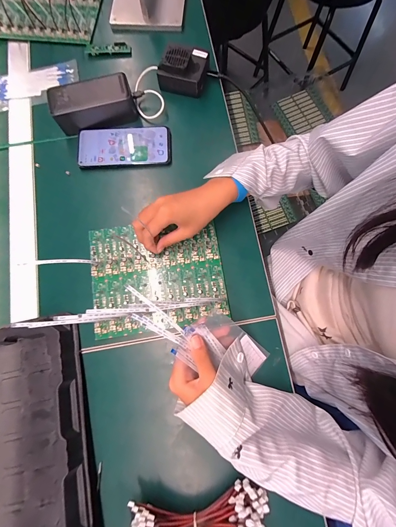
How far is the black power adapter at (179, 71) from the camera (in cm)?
42.8
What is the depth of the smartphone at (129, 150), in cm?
42.1
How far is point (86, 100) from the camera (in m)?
0.392
